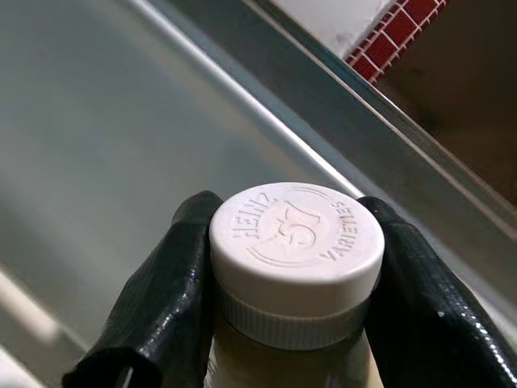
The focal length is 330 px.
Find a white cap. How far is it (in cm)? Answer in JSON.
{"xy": [299, 246], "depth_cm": 6.5}
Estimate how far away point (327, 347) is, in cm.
6.6
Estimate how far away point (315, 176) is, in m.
0.152
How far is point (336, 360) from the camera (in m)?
0.068
